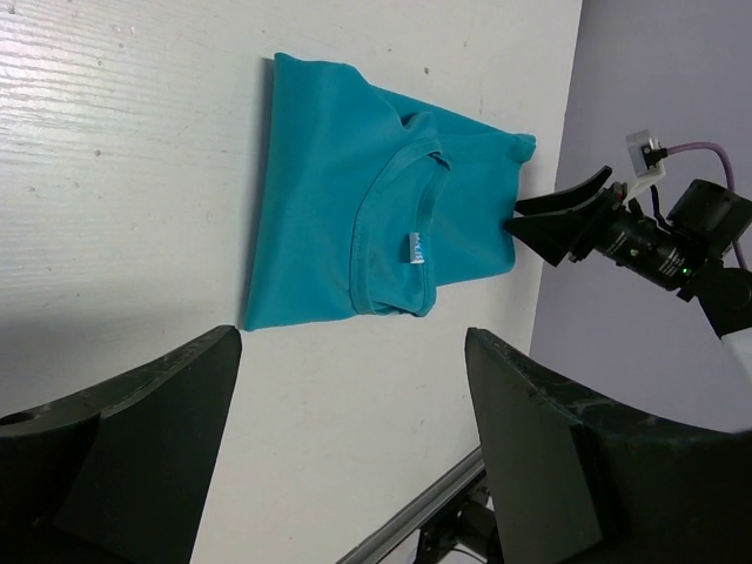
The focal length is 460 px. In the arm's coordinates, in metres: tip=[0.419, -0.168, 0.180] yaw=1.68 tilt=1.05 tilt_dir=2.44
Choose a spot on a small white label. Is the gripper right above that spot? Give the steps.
Small white label: at (416, 246)
Going straight down, the gripper lands at: (124, 272)
Error right in the image ~ 0.222 m
Error up in the image ~ -0.008 m, after correcting for the viewing angle (in raw pixels, the point is above the landing spot)
Image right, in the arm's axes = (cos(yaw), sin(yaw)) = (cos(1.68), sin(1.68)) = (-0.109, 0.994)
Image up, in the arm's axes = (-sin(yaw), cos(yaw)) = (-0.994, -0.109)
Move = error right * image right + error up * image up = 0.222 * (-0.109, 0.994) + (-0.008) * (-0.994, -0.109) = (-0.016, 0.222) m
New position = tip + move = (0.419, -0.168) + (-0.016, 0.222) = (0.403, 0.054) m
Length of the move = sqrt((-0.016)**2 + 0.222**2) = 0.223 m
Lined up (within 0.02 m)? 0.223 >= 0.02, so no
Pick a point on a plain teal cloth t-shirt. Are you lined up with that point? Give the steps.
Plain teal cloth t-shirt: at (371, 167)
Going straight down, the gripper lands at: (124, 272)
Error right in the image ~ 0.163 m
Error up in the image ~ 0.056 m
Image right, in the arm's axes = (cos(yaw), sin(yaw)) = (cos(1.68), sin(1.68)) = (-0.109, 0.994)
Image up, in the arm's axes = (-sin(yaw), cos(yaw)) = (-0.994, -0.109)
Move = error right * image right + error up * image up = 0.163 * (-0.109, 0.994) + 0.056 * (-0.994, -0.109) = (-0.073, 0.156) m
New position = tip + move = (0.419, -0.168) + (-0.073, 0.156) = (0.346, -0.012) m
Length of the move = sqrt((-0.073)**2 + 0.156**2) = 0.172 m
Lined up (within 0.02 m)? 0.172 >= 0.02, so no
